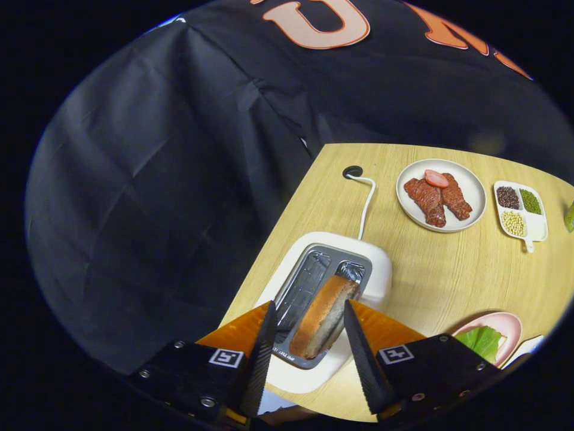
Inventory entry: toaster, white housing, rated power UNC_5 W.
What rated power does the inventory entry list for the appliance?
The inventory entry lists a rated power of UNC_5 W.
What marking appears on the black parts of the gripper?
Each black part bears a square black-and-white marker.
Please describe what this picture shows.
A robotic gripper is positioned above a table holding kitchen items and food, with dark fabric hanging in the background.
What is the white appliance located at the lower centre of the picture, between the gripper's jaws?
A toaster.
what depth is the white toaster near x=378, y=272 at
0.169 m
